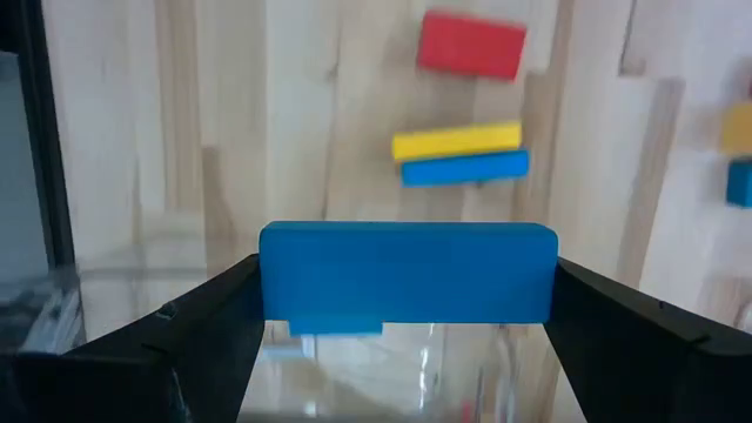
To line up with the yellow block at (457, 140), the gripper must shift right.
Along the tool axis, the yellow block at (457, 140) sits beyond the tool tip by 12.9 centimeters.
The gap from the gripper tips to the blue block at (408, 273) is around 1.4 centimeters.
